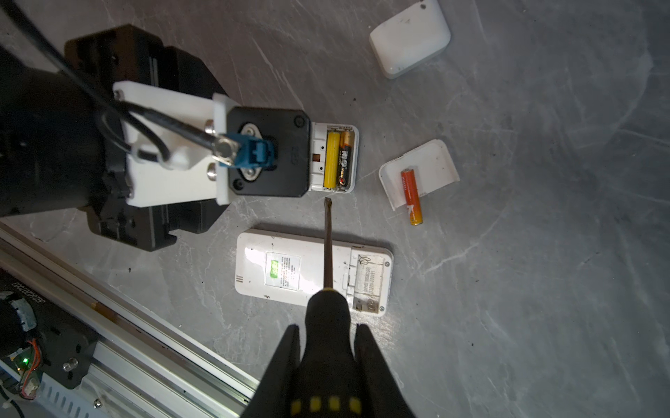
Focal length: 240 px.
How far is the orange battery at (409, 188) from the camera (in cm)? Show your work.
Actual span: about 4.3 cm
Edges: (406, 169), (417, 225)
Span in pixels = sqrt((417 - 406)^2 + (225 - 169)^2) = 57 px
Depth = focal length * actual span / span in pixels = 240 * 4.3 / 57 = 18.1 cm
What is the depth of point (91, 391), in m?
0.273
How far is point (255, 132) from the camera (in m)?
0.086
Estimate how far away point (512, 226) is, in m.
0.189
